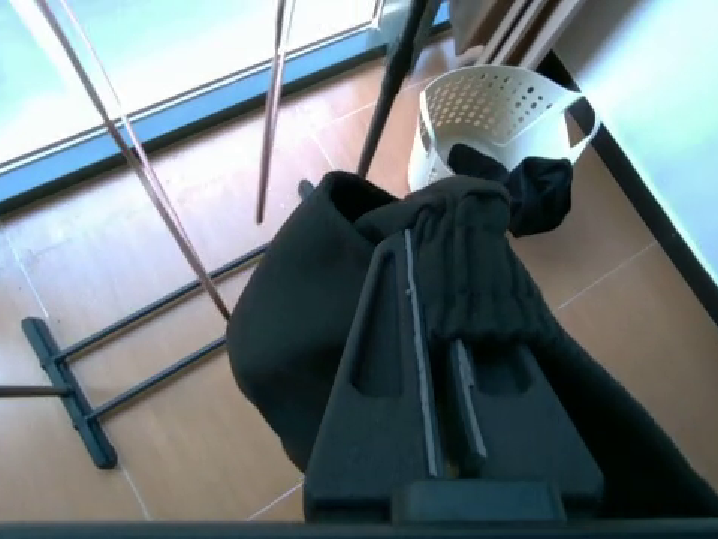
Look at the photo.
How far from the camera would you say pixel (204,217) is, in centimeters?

About 155.0 centimeters

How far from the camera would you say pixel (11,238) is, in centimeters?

About 145.0 centimeters

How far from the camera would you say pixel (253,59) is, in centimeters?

About 167.6 centimeters

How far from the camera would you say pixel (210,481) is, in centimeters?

About 132.6 centimeters

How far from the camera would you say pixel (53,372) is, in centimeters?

About 133.4 centimeters

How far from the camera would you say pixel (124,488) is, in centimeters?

About 129.7 centimeters

